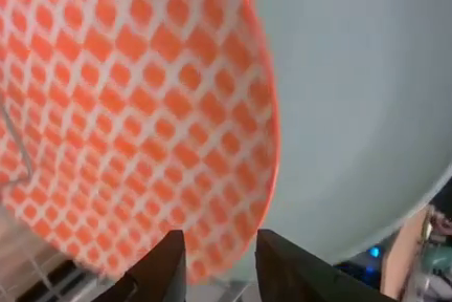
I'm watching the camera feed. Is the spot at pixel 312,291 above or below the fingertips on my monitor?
below

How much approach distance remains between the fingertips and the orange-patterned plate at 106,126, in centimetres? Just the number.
4.8

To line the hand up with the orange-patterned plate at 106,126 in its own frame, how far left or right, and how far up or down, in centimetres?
left 4.9, up 2.9

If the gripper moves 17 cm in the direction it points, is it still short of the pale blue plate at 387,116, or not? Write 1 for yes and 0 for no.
0

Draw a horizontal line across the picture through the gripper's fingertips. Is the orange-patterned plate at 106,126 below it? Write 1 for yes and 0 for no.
0

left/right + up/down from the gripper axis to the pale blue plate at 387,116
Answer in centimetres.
right 8.4, up 3.0

